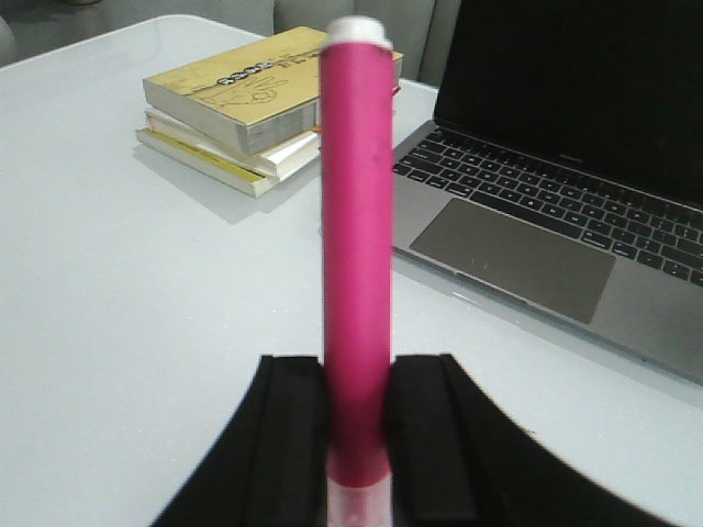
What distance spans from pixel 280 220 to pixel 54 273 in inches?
6.74

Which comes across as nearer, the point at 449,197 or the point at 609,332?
the point at 609,332

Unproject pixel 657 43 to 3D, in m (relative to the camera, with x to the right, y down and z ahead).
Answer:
(0.256, -0.172, 0.452)

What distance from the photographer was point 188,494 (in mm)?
73

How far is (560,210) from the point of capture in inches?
18.33

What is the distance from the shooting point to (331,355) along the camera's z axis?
10.6cm

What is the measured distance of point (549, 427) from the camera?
0.315m

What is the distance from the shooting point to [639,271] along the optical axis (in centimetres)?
41.0

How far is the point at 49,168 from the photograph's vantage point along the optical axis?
49.4 centimetres

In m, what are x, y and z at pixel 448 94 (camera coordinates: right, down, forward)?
(0.105, -0.162, 0.563)

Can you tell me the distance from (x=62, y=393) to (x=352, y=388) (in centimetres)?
27.6

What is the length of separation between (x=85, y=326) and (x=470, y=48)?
42.1 centimetres

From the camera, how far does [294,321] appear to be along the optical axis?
36.8 cm

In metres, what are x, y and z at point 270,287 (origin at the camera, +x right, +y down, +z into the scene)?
(-0.056, 0.026, 0.392)

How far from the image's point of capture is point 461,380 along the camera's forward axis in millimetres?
100

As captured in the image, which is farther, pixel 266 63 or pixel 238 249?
pixel 266 63

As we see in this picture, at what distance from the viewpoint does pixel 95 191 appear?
47.1cm

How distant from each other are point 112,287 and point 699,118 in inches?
19.12

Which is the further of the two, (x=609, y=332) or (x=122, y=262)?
(x=122, y=262)

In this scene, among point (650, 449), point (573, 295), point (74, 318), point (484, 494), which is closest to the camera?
point (484, 494)

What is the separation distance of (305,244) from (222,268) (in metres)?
0.068

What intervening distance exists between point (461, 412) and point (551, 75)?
48.5 cm

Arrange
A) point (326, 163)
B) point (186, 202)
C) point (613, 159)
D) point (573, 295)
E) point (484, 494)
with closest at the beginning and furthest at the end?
point (484, 494), point (326, 163), point (573, 295), point (186, 202), point (613, 159)
